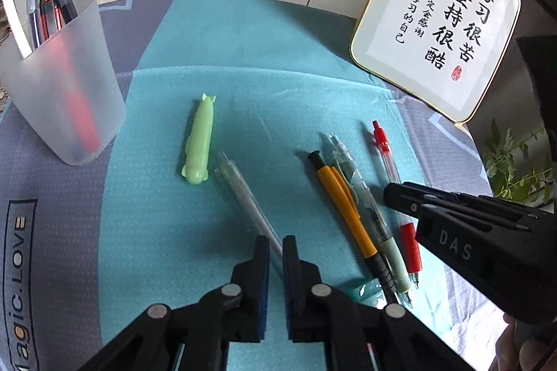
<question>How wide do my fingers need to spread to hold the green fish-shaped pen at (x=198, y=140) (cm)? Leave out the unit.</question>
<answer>1.6</answer>
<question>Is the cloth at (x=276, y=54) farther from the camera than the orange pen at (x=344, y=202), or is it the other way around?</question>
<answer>cloth</answer>
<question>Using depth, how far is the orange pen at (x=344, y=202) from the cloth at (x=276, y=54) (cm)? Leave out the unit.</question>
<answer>15.6</answer>
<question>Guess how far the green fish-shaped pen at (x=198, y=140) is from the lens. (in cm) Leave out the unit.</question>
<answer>14.5</answer>
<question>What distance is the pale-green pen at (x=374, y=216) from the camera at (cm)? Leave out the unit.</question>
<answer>15.4</answer>
